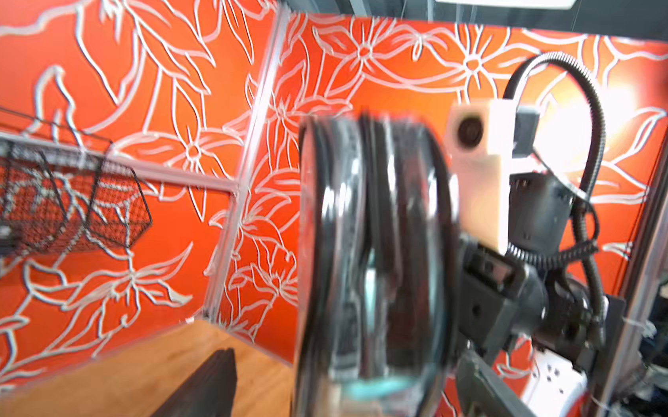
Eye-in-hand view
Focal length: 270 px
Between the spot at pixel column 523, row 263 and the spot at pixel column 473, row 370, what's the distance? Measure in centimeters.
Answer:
8
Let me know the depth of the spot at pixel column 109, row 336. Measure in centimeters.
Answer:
64
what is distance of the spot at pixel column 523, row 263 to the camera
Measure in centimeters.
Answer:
14
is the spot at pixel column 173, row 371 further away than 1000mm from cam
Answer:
Nope
